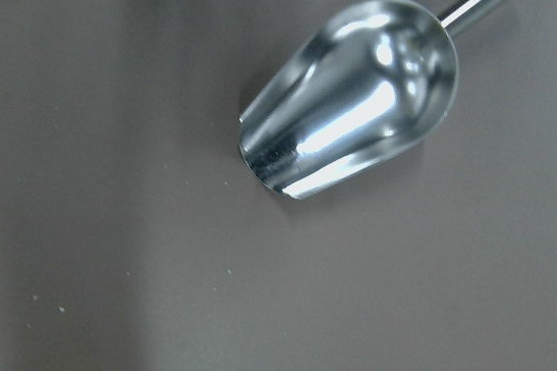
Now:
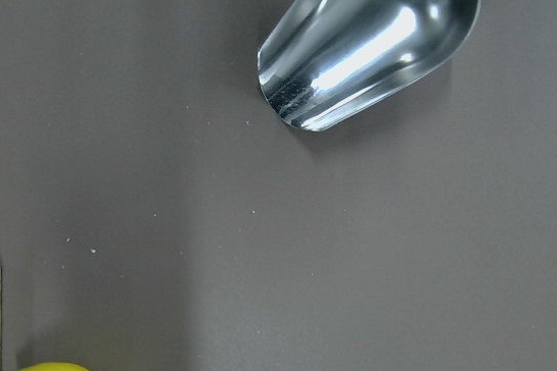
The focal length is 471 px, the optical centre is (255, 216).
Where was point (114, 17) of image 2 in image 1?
[91, 69]
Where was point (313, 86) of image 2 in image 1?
[296, 150]
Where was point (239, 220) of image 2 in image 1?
[215, 280]
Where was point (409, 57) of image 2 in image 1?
[389, 130]
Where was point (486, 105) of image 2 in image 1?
[455, 174]
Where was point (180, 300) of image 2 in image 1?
[152, 359]
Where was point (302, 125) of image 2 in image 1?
[284, 191]
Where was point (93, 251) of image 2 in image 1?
[61, 309]
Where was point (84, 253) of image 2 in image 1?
[51, 311]
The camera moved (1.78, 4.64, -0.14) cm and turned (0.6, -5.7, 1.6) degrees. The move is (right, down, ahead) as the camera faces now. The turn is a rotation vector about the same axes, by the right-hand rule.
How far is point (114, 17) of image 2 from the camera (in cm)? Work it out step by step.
In image 1: (91, 69)
Lens distortion: small
With the camera's turn undone = (91, 69) rotated by (-0.6, 5.7, -1.6) degrees = (139, 82)
Disparity in y = 82 − 17 = 65 px
Pixels from centre = 82 − 216 = -134 px
Depth = (focal length × move down − pixels from centre × move ahead) ÷ disparity = (471 × 4.64 − (-134) × (-0.14)) ÷ 65 = (2185.44 − 18.76) ÷ 65 = 2166.68 ÷ 65 = 33.3 cm
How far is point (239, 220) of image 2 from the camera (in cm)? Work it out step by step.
In image 1: (215, 280)
Lens distortion: small
With the camera's turn undone = (215, 280) rotated by (-0.6, 5.7, -1.6) degrees = (264, 285)
Disparity in y = 285 − 220 = 65 px
Pixels from centre = 285 − 216 = 69 px
Depth = (focal length × move down − pixels from centre × move ahead) ÷ disparity = (471 × 4.64 − 69 × (-0.14)) ÷ 65 = (2185.44 − (-9.66)) ÷ 65 = 2195.1 ÷ 65 = 33.8 cm
